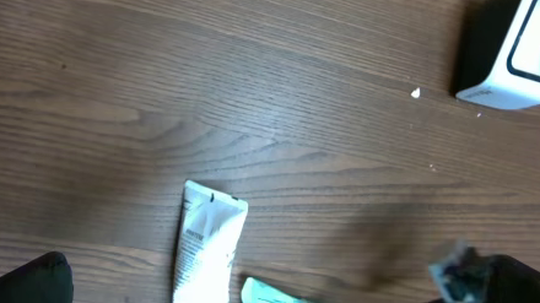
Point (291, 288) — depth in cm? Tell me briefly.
The range from the camera to point (291, 288) is 40.8 cm.
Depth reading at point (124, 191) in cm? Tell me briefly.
Point (124, 191) is at a depth of 35.9 cm.
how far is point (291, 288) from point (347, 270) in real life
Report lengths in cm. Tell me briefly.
The segment joining point (347, 270) and point (291, 288) has a length of 6.4 cm.
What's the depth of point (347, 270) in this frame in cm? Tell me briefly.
Point (347, 270) has a depth from the camera of 42.5 cm.
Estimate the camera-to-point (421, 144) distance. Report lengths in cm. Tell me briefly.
Seen from the camera, point (421, 144) lies at a depth of 44.1 cm.
